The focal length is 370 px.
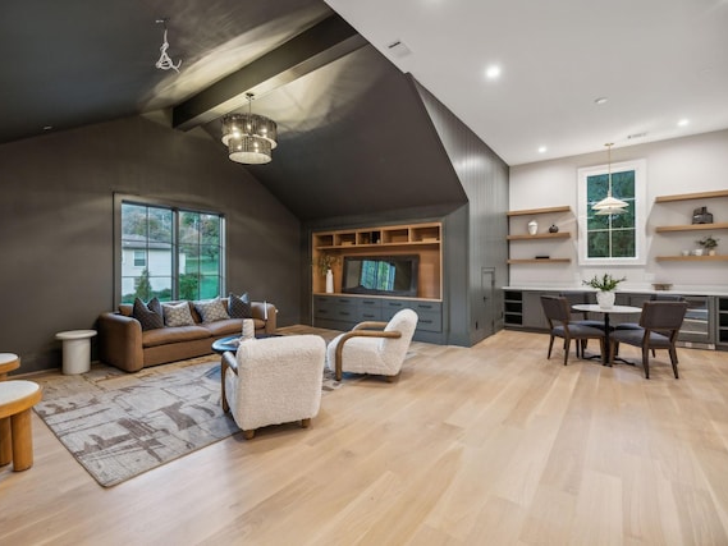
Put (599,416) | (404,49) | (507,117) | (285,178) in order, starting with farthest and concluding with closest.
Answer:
(285,178), (507,117), (404,49), (599,416)

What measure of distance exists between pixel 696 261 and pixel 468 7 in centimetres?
566

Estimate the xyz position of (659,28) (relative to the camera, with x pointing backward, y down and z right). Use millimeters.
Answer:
(-3482, -2223, 2685)

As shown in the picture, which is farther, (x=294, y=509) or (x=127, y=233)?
(x=127, y=233)

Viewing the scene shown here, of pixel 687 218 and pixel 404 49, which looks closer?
pixel 404 49

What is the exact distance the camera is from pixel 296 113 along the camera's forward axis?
17.4 feet

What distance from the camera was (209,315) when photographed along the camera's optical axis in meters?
5.58

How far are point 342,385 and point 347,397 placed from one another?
0.33 metres

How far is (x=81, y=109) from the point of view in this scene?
4.09m

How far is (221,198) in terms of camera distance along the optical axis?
21.2ft

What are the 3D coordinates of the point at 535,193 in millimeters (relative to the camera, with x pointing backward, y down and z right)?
(-7476, -1562, 3370)

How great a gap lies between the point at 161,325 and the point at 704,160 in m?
8.47

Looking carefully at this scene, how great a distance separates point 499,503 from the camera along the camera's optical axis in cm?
207

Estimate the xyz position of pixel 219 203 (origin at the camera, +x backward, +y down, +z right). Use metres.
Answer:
(-6.44, -1.20, -2.52)

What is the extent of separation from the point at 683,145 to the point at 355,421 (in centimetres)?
694

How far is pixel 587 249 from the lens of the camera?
6.98 metres

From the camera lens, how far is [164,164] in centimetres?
567

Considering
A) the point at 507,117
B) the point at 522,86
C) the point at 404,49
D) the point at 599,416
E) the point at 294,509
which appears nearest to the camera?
the point at 294,509

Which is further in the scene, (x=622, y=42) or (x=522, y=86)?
(x=522, y=86)

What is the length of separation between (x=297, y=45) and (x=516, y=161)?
515cm

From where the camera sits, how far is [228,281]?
6551 millimetres

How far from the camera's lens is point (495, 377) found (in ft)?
13.7

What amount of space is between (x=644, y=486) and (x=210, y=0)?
14.8ft
